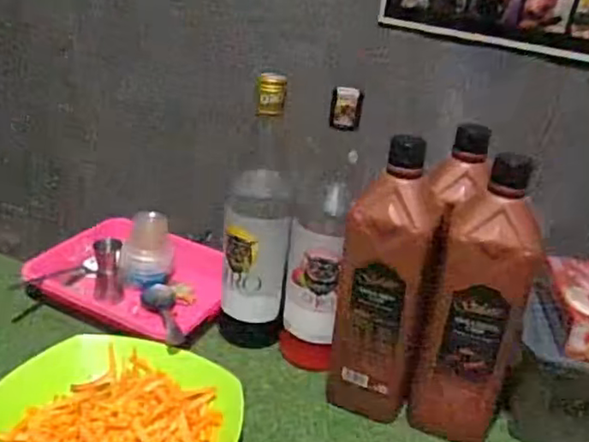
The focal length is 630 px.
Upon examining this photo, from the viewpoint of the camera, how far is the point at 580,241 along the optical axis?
168.1 centimetres

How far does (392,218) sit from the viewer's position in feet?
1.69

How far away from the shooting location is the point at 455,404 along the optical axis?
1.836ft

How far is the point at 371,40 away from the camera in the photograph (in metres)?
1.68

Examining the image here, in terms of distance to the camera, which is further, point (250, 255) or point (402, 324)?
point (250, 255)

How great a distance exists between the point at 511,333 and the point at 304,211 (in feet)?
0.72

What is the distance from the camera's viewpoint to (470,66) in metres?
1.68

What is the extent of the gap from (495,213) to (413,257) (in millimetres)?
71

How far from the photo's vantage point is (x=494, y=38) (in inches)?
63.41

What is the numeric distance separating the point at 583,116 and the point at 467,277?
127.7 centimetres

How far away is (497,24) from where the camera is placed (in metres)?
1.56

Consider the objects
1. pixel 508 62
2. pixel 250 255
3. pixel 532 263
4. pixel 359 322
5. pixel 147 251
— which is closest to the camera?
pixel 532 263

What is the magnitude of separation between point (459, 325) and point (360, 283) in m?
0.09

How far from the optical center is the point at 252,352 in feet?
2.22

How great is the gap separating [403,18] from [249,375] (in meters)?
1.25

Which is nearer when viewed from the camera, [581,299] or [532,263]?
[532,263]

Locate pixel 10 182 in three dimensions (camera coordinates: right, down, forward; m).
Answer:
(-0.736, -0.101, 1.587)

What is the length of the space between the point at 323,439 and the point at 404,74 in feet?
4.26

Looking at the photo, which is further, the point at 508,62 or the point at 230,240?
the point at 508,62

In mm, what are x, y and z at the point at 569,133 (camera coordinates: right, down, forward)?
(701, -225, 1639)

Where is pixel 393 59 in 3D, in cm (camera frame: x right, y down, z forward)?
(26.2, -43.1, 168.4)

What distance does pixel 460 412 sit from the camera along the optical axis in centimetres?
56.1

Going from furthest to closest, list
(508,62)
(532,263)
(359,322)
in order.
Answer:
(508,62), (359,322), (532,263)
